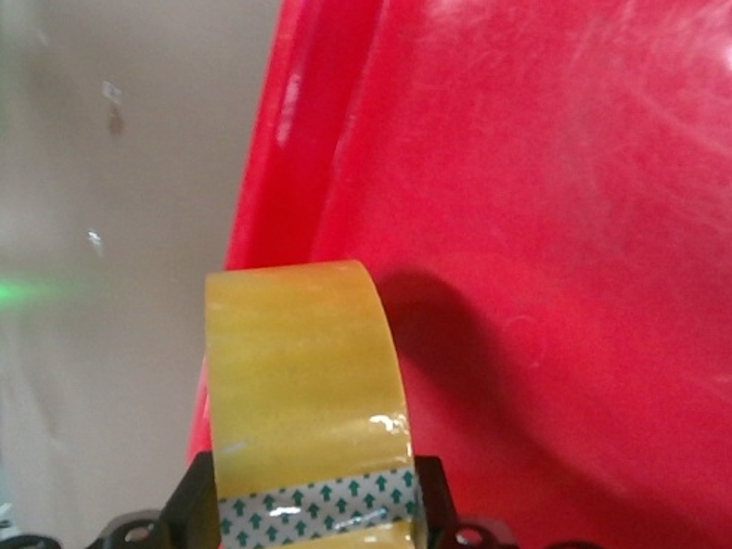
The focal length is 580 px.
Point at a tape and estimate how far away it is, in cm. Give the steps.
Location: (305, 363)
Edges: (213, 455), (408, 424)
Span in the image = sqrt((408 - 213)**2 + (455 - 424)**2) = 197 px
Actual span ~ 4.6 cm
Distance from the camera = focal length * actual span / span in the image = 580 * 4.6 / 197 = 13.5 cm
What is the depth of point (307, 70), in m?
0.22
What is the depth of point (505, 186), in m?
0.18
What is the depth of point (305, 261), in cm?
26.1
